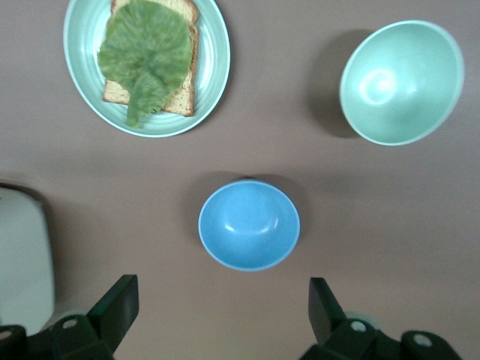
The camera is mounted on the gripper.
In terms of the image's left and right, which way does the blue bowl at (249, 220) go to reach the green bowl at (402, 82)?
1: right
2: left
1
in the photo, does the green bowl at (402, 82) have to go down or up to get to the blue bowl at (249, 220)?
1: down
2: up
1
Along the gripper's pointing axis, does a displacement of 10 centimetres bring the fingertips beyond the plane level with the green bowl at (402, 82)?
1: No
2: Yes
1
